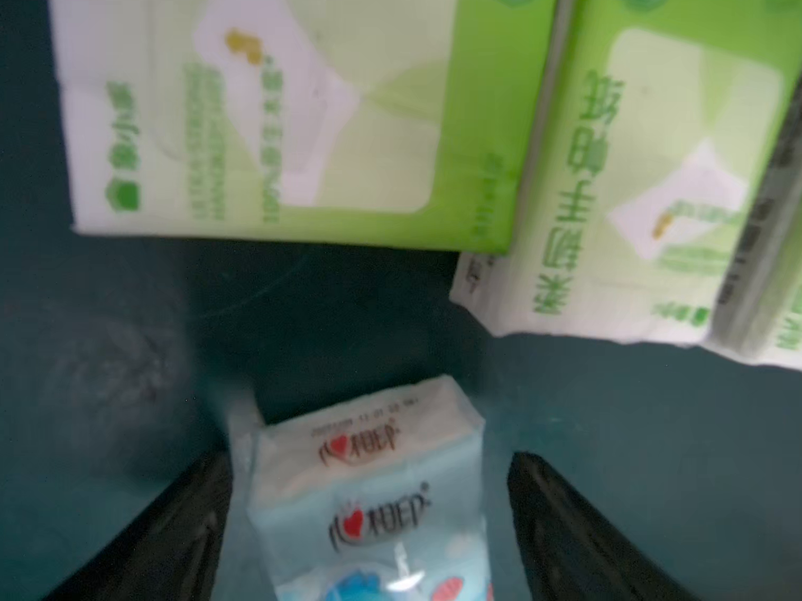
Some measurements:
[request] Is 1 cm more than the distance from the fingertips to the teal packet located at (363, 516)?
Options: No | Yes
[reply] No
